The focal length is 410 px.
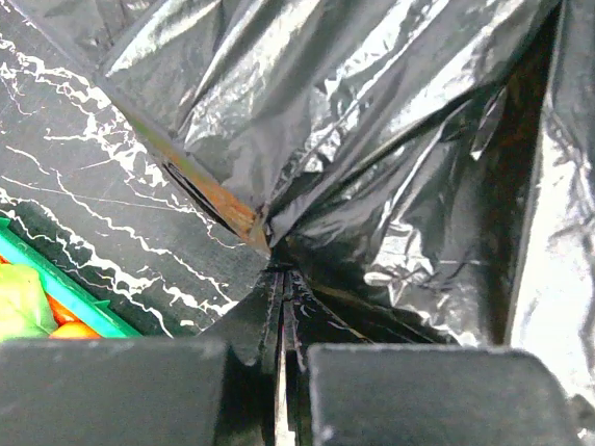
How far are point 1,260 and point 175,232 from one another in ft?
0.45

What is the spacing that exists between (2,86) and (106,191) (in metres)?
0.16

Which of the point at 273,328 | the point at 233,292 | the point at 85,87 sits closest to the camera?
the point at 273,328

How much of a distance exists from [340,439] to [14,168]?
0.46 metres

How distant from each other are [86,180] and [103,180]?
17mm

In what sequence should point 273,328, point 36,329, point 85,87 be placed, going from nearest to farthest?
point 273,328
point 36,329
point 85,87

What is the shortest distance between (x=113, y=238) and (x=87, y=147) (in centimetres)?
9.4

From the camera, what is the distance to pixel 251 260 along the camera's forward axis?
363 mm

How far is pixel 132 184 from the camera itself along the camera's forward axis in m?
0.38

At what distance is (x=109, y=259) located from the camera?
0.37 meters

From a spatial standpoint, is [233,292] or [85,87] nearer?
[233,292]

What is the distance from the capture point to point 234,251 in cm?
36.4

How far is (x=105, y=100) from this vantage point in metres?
0.39

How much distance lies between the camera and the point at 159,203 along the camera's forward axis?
37.3 centimetres

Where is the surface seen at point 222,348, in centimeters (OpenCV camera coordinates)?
(-0.6, 1.1, 3.4)

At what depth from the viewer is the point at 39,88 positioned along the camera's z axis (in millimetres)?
393

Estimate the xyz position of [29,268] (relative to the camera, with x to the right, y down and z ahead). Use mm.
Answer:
(-204, 35, 301)

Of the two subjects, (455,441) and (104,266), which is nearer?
(455,441)

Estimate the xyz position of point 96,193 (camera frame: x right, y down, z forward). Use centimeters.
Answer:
(-19.0, -2.8, 37.7)

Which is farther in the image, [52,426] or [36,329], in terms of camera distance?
[36,329]

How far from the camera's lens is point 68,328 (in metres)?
0.29

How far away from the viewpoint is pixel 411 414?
0.03 metres

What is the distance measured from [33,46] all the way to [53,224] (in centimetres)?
18.6
